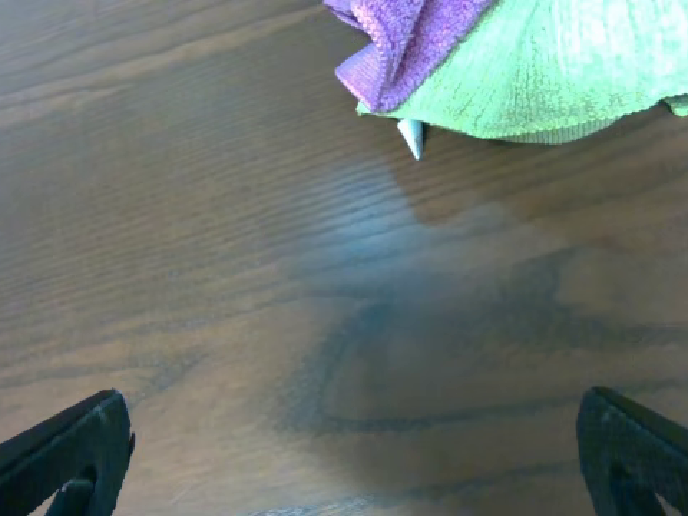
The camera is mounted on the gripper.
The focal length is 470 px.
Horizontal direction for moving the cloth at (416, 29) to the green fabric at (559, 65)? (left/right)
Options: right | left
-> right
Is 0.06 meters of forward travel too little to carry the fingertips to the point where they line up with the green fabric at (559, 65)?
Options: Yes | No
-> Yes
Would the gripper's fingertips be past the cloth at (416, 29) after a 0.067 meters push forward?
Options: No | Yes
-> No
